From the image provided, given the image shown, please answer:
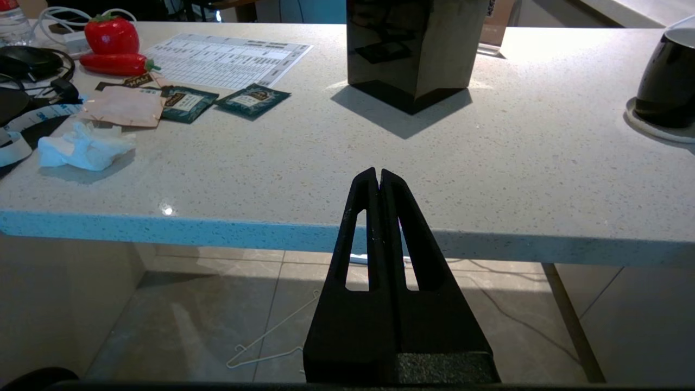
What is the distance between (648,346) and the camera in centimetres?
82.0

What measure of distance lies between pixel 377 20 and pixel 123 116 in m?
0.356

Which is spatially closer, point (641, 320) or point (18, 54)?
point (18, 54)

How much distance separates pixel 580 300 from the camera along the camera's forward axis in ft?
3.523

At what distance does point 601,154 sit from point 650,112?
0.118 meters

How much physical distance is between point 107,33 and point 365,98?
18.33 inches

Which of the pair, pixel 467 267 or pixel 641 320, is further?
pixel 467 267

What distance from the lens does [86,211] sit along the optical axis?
35.7 centimetres

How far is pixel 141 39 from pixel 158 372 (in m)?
0.956

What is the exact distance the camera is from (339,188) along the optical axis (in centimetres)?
37.7

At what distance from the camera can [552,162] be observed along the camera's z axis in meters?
0.407

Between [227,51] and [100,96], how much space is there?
269 millimetres

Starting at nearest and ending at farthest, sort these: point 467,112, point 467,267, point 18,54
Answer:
point 467,112, point 18,54, point 467,267

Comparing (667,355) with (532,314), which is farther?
(532,314)

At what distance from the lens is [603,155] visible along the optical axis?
41.6 cm

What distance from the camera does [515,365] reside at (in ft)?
3.556

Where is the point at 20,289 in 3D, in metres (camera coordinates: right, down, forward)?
(-0.807, 0.217, 0.875)

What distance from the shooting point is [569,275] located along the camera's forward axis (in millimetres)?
1126

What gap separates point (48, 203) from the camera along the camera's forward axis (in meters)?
0.367

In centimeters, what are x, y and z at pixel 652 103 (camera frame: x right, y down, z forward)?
(39.7, -12.7, 44.8)

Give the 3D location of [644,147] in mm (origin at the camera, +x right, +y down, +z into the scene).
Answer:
(368, -67, 427)

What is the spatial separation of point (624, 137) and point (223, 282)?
4.114ft

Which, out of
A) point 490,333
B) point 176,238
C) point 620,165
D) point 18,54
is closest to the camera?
point 176,238
